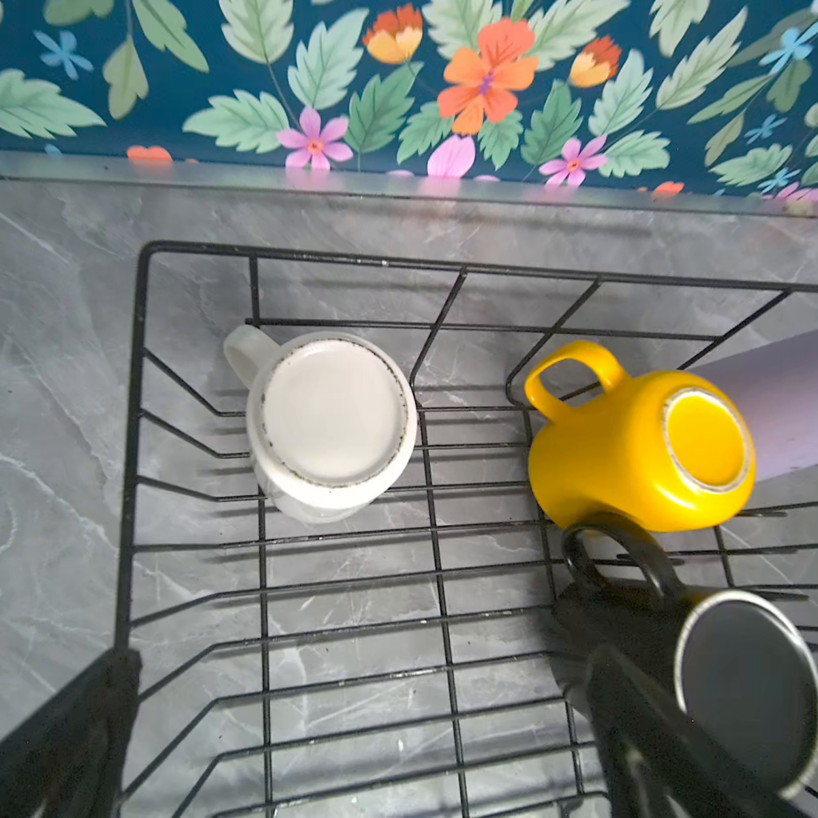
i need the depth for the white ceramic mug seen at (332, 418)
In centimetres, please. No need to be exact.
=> 21
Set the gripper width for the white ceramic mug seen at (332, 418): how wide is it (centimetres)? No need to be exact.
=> 8
